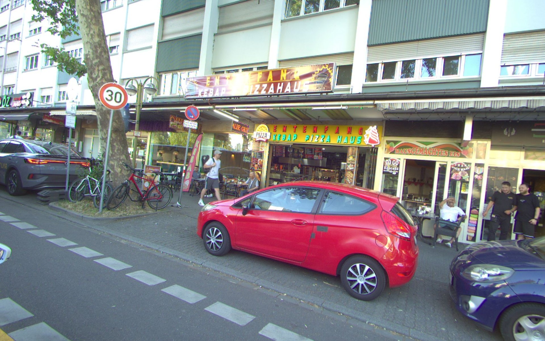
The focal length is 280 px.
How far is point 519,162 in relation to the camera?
7942mm

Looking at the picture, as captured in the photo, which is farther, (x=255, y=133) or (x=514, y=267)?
(x=255, y=133)

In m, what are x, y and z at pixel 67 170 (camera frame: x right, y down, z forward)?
(-5.77, -0.19, 7.81)

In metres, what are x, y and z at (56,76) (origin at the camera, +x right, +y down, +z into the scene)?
(-15.40, -6.94, 19.85)

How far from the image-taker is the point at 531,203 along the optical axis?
22.6ft

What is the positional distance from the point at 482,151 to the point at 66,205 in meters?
11.2

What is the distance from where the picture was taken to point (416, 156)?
8.62 m

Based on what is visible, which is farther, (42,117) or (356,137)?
(42,117)

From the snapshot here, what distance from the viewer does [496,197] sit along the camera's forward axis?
7.47 metres

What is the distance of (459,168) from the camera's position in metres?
8.02

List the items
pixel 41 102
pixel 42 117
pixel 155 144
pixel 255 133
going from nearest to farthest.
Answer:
pixel 255 133, pixel 155 144, pixel 42 117, pixel 41 102

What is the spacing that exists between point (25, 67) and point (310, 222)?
30873mm

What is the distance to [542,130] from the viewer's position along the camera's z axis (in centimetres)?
722

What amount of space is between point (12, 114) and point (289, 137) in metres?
20.4

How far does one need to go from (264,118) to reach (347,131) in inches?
133

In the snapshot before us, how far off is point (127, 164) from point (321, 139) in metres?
6.30

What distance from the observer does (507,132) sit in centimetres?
757

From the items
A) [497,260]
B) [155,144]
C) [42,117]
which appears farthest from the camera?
[42,117]

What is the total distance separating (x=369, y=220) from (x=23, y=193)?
9430mm

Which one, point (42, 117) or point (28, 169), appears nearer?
point (28, 169)

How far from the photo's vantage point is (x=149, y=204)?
7.41 m

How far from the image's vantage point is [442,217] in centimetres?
785

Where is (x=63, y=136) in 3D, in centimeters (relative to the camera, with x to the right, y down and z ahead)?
(-1534, -289, 2040)
